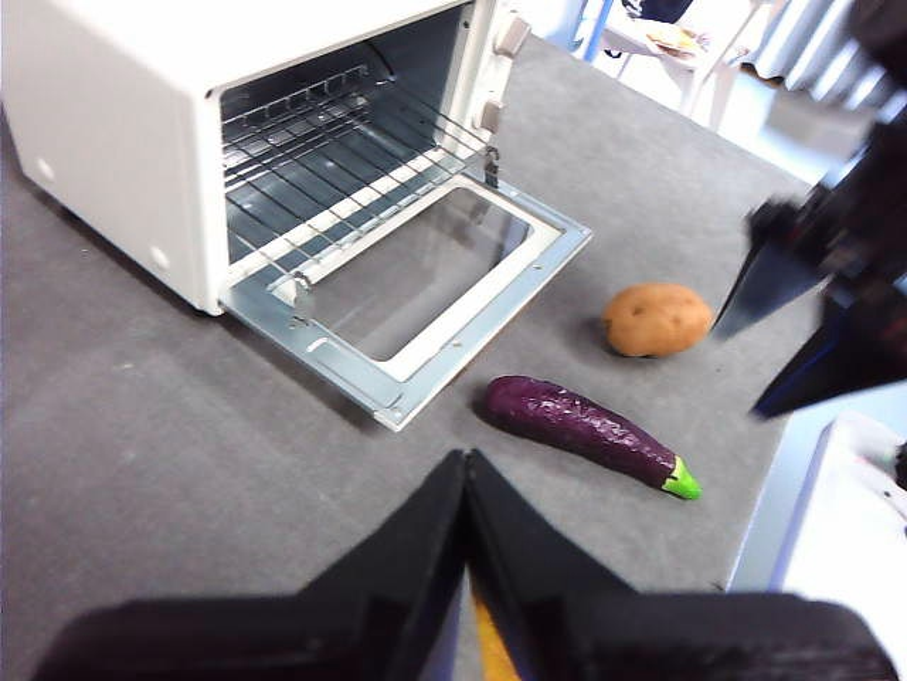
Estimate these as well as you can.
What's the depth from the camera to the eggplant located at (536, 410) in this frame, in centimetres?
46.0 centimetres, roughly.
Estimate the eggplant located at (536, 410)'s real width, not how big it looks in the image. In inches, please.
Looks like 1.5 inches.
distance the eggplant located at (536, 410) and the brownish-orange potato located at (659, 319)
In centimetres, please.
Somewhere around 14.3 centimetres.
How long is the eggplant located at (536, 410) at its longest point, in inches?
It's 6.0 inches long.
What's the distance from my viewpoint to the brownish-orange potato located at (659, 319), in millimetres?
Its depth is about 526 millimetres.
